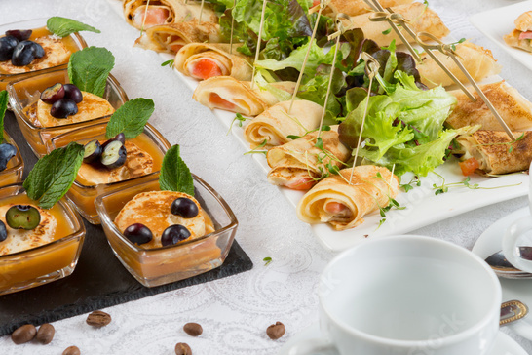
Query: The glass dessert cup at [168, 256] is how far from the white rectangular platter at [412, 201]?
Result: About 16.7 cm apart.
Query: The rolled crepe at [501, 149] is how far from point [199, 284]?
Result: About 22.3 cm apart.
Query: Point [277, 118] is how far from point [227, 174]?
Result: About 5.3 cm apart.
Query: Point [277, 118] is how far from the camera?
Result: I'd say 98.8 cm.
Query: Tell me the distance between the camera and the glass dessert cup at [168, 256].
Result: The depth is 87.3 cm.
